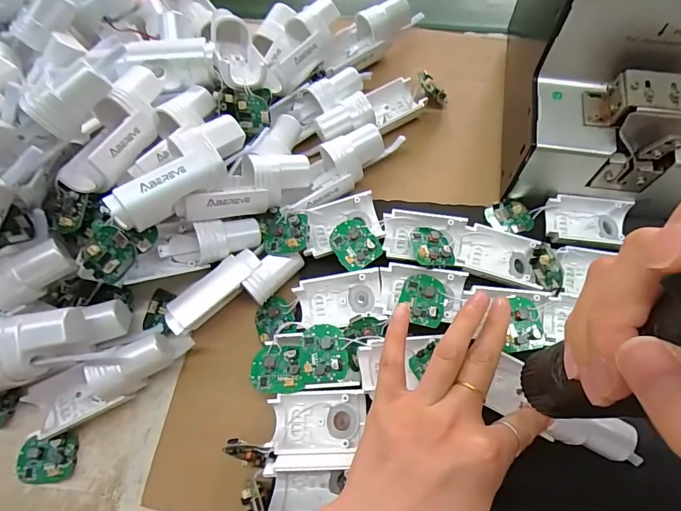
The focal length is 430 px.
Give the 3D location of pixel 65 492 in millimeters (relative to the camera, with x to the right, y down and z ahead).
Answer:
(-169, 147, 282)

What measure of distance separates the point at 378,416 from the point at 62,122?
0.812 feet

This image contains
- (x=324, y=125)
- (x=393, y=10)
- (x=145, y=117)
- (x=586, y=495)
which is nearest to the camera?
(x=586, y=495)

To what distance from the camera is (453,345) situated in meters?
0.22

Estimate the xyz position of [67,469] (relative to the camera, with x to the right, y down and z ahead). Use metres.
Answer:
(-0.170, 0.134, 0.285)

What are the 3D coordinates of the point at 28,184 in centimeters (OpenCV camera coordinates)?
(-18.6, -4.3, 27.4)

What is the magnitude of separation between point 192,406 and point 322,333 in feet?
0.34

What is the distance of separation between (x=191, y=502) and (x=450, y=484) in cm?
17.1

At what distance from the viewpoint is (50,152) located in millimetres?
288

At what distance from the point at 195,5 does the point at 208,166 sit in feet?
0.73

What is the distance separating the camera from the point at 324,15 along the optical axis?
353 mm

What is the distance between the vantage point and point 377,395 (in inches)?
9.11

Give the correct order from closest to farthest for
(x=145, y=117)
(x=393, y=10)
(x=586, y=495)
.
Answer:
(x=586, y=495), (x=145, y=117), (x=393, y=10)

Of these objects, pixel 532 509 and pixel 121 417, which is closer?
pixel 532 509

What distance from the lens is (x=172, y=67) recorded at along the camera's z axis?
32.7 cm

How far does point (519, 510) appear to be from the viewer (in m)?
0.25

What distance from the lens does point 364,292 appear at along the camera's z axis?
295mm

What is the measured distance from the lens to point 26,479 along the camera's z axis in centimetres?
28.0

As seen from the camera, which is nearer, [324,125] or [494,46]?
[324,125]

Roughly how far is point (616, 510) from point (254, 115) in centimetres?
34.5

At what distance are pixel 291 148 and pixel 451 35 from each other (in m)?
0.20

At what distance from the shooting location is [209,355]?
0.31 m

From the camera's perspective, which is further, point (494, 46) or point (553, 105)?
point (494, 46)
